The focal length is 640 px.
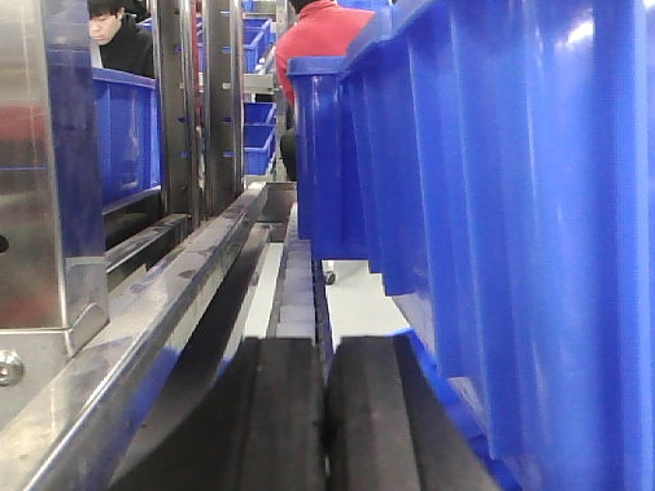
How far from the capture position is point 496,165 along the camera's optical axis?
0.190 metres

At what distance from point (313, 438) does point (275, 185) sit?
977 millimetres

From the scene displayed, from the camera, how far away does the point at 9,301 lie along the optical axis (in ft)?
0.829

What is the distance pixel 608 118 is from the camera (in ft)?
0.533

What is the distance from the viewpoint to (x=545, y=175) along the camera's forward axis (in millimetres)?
171

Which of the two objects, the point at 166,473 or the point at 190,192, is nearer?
the point at 166,473

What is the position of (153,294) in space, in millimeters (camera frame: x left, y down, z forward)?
(95, 27, 351)

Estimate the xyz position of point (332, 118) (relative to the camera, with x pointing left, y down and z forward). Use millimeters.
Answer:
(-4, -107, 530)

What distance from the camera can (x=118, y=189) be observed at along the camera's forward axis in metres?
0.801

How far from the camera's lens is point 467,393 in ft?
0.815

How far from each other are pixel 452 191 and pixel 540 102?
0.069 metres

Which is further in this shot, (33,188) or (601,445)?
(33,188)

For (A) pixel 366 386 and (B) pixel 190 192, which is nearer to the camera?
(A) pixel 366 386

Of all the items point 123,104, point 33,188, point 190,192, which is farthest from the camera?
point 190,192

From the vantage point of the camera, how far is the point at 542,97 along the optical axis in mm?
165

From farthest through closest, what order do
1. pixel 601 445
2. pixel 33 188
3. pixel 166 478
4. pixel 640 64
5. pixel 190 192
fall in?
pixel 190 192 → pixel 33 188 → pixel 601 445 → pixel 640 64 → pixel 166 478

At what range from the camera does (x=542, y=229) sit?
0.579ft

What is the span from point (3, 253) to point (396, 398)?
0.668 feet

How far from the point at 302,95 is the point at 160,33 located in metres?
0.476

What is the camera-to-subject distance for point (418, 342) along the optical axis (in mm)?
391

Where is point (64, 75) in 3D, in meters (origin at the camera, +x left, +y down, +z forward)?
(0.100, -0.064, 0.237)

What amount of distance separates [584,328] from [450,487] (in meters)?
0.120
